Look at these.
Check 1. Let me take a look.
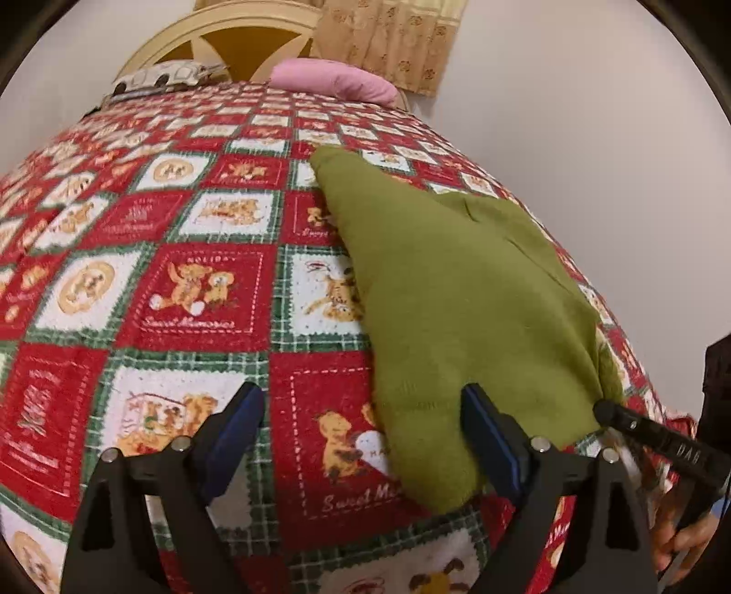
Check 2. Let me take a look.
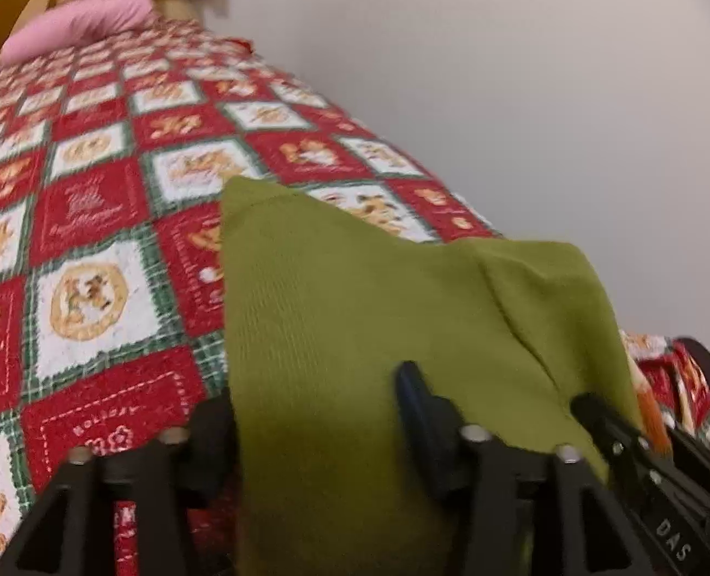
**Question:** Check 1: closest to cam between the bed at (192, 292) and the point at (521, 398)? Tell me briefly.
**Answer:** Should be the point at (521, 398).

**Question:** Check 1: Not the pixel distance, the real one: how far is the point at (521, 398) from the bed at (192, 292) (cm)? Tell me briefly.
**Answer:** Just about 18.4 centimetres.

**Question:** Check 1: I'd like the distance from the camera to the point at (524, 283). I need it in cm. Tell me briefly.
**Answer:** The point at (524, 283) sits about 13.3 centimetres away.

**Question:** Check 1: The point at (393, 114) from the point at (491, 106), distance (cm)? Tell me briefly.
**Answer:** About 110.7 centimetres.

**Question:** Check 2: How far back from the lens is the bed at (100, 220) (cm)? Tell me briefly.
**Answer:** I'd estimate 16.8 centimetres.

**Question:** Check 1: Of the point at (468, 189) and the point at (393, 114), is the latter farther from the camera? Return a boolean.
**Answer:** True

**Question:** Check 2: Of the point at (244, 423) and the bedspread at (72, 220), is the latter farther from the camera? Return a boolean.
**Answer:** True

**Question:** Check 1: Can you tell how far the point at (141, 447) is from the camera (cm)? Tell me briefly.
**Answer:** Its depth is about 8.0 centimetres.

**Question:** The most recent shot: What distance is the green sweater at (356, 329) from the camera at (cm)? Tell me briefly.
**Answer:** 12.3 centimetres, roughly.

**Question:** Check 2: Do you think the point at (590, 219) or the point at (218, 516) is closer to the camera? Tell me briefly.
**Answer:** The point at (218, 516) is closer to the camera.

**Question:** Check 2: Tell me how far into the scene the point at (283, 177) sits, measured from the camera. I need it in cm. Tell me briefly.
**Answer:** Estimated at 24.4 centimetres.

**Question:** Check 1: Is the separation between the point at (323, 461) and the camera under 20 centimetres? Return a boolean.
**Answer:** True

